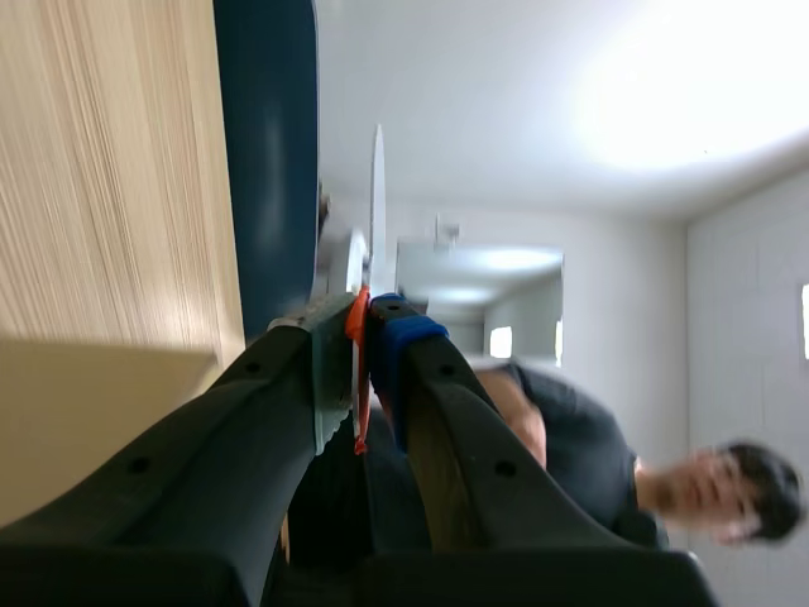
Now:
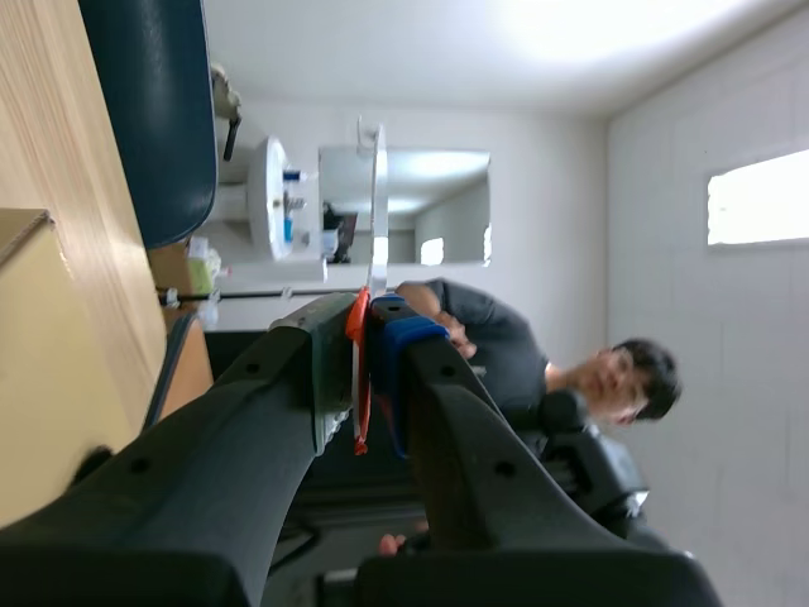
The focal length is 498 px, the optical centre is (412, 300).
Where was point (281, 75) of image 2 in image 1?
[369, 175]
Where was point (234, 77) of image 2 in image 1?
[326, 178]
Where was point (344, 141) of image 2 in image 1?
[422, 235]
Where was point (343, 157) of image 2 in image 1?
[420, 250]
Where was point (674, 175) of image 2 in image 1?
[760, 282]
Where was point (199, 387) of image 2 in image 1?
hidden
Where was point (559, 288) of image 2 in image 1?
[633, 392]
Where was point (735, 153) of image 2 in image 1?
out of view
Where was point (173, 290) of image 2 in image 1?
hidden
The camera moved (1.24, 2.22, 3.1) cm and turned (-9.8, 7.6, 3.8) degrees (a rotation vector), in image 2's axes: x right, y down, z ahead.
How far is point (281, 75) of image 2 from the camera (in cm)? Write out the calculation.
In image 1: (369, 175)
Lens distortion: small
Corrected for the turn = (369, 175) rotated by (9.8, -7.6, -3.8) degrees = (284, 81)
Disparity in y = 81 - 75 = 6 px, too small to triangulate
Estimated depth ≈ 227.0 cm
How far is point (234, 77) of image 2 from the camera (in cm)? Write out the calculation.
In image 1: (326, 178)
Lens distortion: small
Corrected for the turn = (326, 178) rotated by (9.8, -7.6, -3.8) degrees = (237, 86)
Disparity in y = 86 - 77 = 9 px, too small to triangulate
Estimated depth ≈ 228.1 cm
